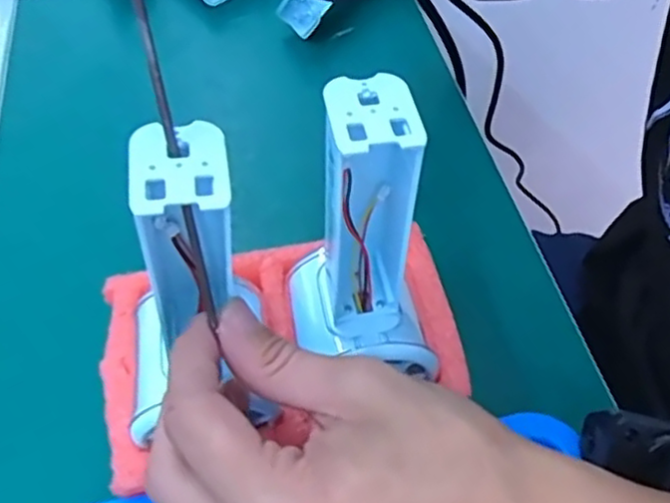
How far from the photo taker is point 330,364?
204 millimetres

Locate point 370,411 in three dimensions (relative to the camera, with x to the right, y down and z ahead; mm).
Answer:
(10, 45, 192)

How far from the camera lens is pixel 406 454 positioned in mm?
183

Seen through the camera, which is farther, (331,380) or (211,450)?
(331,380)

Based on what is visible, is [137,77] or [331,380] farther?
[137,77]

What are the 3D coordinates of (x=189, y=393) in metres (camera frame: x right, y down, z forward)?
(-0.040, 0.039, 0.191)

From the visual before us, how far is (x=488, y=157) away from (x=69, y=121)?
27.7cm

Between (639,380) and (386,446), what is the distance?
9.64 inches

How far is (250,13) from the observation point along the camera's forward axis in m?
0.504

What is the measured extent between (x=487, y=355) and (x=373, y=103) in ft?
0.558

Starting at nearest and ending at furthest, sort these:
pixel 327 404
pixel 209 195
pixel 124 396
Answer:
pixel 209 195 < pixel 327 404 < pixel 124 396

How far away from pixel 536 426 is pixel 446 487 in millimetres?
108

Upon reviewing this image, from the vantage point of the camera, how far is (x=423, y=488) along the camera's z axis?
181mm

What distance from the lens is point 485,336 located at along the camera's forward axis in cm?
33.0

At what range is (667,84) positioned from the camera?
1.008 ft

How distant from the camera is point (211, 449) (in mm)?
179

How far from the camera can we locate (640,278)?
0.406 m

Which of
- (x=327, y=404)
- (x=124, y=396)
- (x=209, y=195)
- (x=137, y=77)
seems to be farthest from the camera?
(x=137, y=77)

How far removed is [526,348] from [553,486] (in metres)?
0.143

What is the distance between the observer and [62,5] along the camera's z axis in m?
0.511

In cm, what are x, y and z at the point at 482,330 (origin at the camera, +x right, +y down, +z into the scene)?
(7.2, 3.9, 33.2)

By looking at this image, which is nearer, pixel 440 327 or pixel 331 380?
pixel 331 380

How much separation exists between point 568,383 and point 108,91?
0.353 meters
